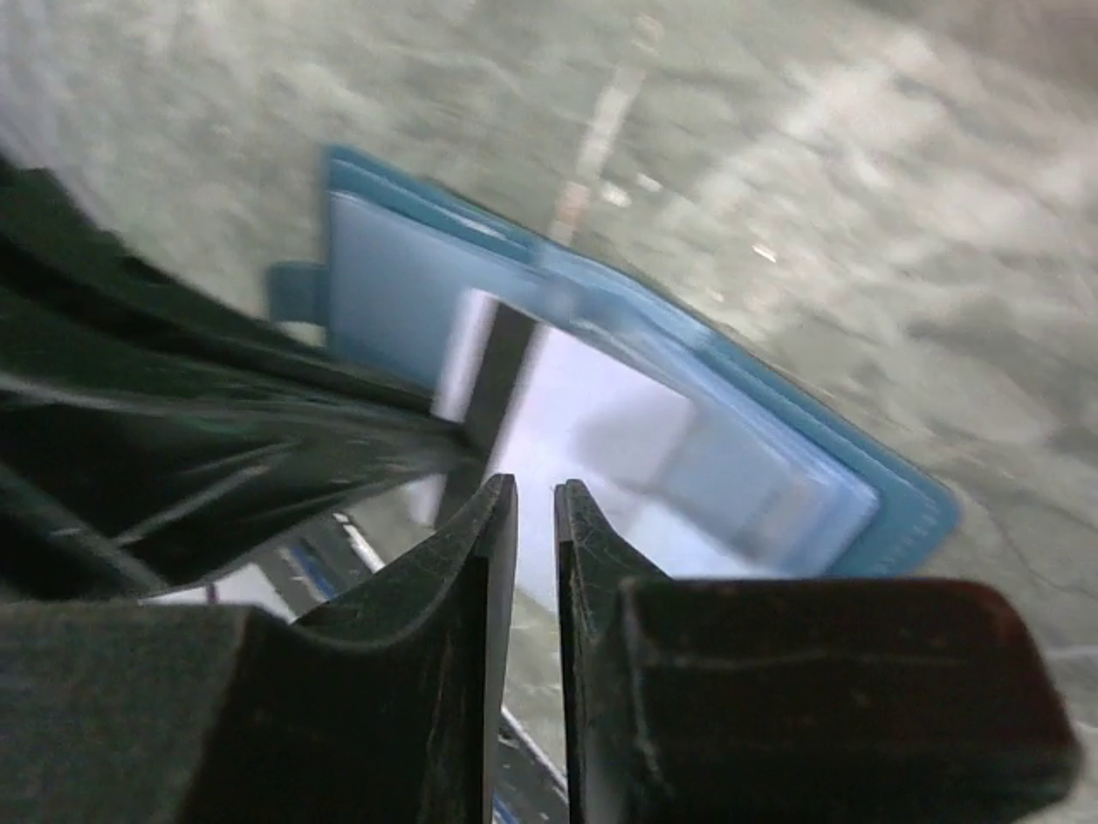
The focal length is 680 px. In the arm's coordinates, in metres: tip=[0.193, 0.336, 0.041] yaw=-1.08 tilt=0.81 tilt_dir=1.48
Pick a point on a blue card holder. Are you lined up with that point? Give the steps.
Blue card holder: at (802, 496)
Where the gripper would land if lowered straight down: (581, 462)
Offset right in the image ≈ 0.048 m
Offset up in the image ≈ 0.007 m, after correcting for the viewing angle (in raw pixels, the point is below the landing spot)
Image right, in the arm's axes = (cos(yaw), sin(yaw)) = (cos(-1.08), sin(-1.08)) = (0.471, -0.882)
Image up, in the arm's axes = (-sin(yaw), cos(yaw)) = (0.882, 0.471)
Move = offset right · image right + offset up · image up = 0.048 · (0.471, -0.882) + 0.007 · (0.882, 0.471) = (0.029, -0.039) m
New position = tip + move = (0.193, 0.336) + (0.029, -0.039) = (0.222, 0.297) m
Length of the move = √(0.029² + (-0.039)²) = 0.049 m
Lined up (within 0.02 m)? 0.049 ≥ 0.02, so no
